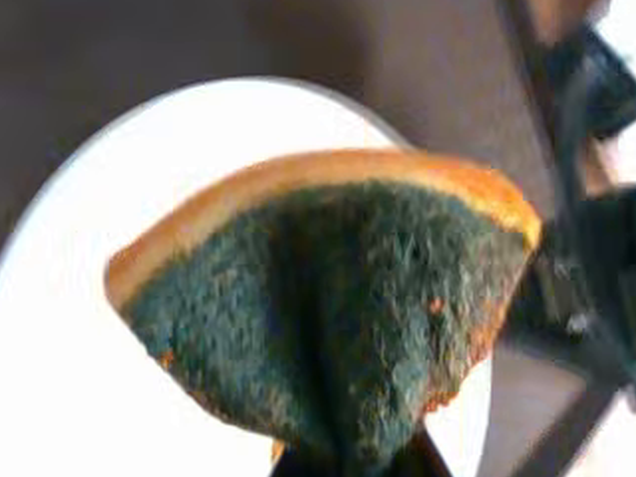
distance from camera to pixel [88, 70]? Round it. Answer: 20 centimetres
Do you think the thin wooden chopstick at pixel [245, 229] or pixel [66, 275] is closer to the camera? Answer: I can't see the thin wooden chopstick here.
